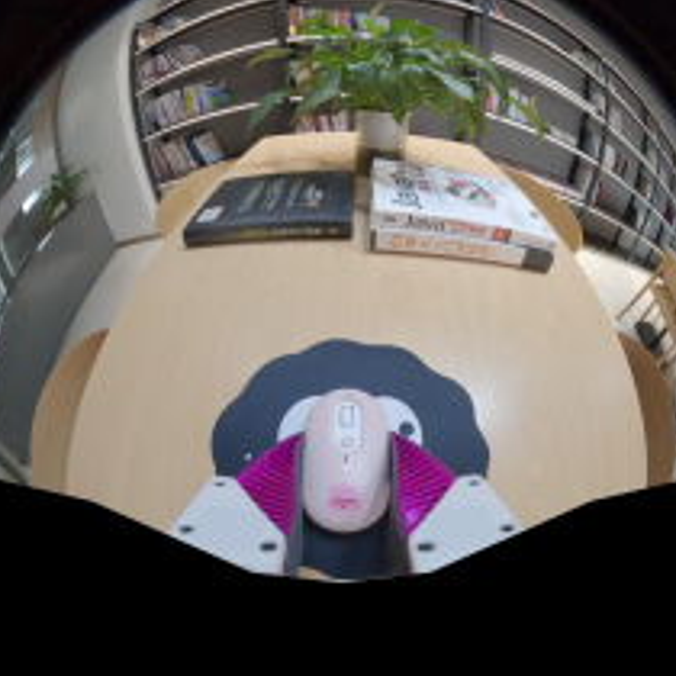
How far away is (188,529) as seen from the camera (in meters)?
0.066

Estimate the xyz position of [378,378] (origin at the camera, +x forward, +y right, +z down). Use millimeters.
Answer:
(233, 34, 34)

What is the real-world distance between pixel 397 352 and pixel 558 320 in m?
0.223

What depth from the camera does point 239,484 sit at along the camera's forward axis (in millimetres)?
99

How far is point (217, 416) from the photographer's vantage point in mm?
218

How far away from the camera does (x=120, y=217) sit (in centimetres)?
163.6

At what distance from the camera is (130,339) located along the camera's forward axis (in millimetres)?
268

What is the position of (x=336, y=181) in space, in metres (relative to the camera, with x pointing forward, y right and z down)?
(0.399, -0.003, -0.247)

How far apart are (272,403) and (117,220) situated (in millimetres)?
2544

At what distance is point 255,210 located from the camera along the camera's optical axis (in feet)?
1.161

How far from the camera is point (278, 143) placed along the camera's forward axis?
2.216ft

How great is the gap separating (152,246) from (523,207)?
2.346 metres

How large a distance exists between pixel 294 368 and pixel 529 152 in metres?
2.377

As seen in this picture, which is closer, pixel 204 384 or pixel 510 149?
pixel 204 384

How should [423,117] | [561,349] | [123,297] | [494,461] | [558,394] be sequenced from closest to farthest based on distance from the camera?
[494,461] < [558,394] < [561,349] < [423,117] < [123,297]

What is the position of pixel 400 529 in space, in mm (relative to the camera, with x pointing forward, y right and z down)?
(74, 20, 62)

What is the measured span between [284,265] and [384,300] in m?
0.127

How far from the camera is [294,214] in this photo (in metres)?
0.341

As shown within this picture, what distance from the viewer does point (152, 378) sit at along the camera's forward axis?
23.9 centimetres

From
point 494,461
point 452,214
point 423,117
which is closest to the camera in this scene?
point 494,461

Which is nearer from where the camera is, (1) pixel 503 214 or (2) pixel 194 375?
(2) pixel 194 375

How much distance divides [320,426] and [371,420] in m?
0.031

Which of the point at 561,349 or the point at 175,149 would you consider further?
the point at 175,149
